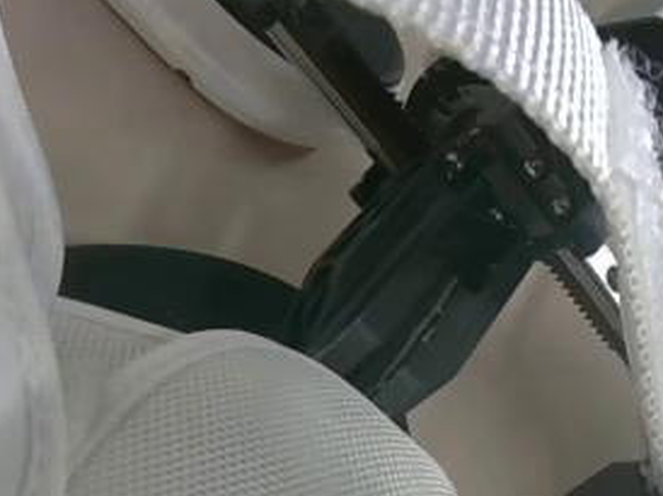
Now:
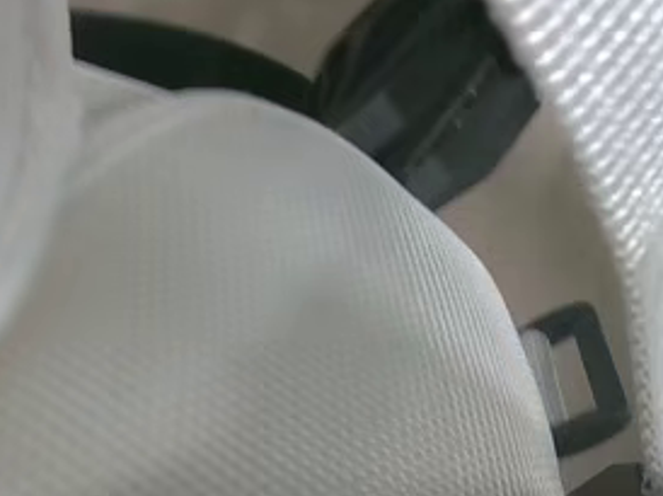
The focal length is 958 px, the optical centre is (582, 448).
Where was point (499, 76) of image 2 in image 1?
[461, 293]
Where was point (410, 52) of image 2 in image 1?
[382, 283]
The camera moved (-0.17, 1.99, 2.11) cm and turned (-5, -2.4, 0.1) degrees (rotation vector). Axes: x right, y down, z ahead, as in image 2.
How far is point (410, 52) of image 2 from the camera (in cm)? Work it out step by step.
Match in image 1: (382, 283)
Lens distortion: small
Without the rotation = (382, 283) rotated by (5, 2.4, -0.1) degrees = (420, 197)
Shift in y = 197 - 52 = 145 px
Pixels from centre = 197 - 448 = -251 px
Depth = (focal length * move down - pixels from centre * move ahead) / shift = (958 * 1.99 - (-251) * 2.11) / 145 = (1906.42 - (-529.61)) / 145 = 2436.03 / 145 = 16.8 cm
